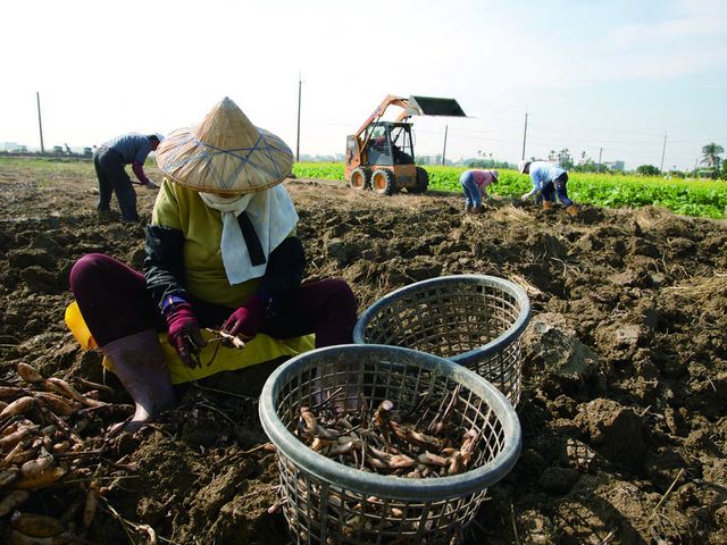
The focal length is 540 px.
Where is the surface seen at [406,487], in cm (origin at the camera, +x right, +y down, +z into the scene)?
(8, 41, 104)

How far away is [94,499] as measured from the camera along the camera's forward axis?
4.83 feet

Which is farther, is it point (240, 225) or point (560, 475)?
point (240, 225)

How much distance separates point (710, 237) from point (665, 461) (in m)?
4.62

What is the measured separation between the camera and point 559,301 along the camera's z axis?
329 centimetres

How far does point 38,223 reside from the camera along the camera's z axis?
505cm

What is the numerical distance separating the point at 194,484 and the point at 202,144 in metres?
1.12

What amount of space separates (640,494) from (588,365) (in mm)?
732

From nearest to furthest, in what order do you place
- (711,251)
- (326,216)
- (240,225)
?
(240,225) < (711,251) < (326,216)

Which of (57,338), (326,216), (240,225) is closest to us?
(240,225)

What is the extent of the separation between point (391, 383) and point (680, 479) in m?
0.97

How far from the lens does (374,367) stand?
1752mm

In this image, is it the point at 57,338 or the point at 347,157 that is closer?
the point at 57,338

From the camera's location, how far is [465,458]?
1.44 meters

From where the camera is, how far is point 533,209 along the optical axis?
27.1 ft

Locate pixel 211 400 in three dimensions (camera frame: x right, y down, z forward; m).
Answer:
(-0.56, 0.48, 2.03)

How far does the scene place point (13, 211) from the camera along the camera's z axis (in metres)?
6.37

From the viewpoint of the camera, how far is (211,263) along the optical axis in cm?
213

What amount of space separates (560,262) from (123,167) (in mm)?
4807

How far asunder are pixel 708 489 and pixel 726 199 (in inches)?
527

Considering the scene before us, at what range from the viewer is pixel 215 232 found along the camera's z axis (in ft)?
6.85

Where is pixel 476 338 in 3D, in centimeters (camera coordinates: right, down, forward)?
(52, 30, 247)

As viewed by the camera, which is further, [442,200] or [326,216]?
[442,200]
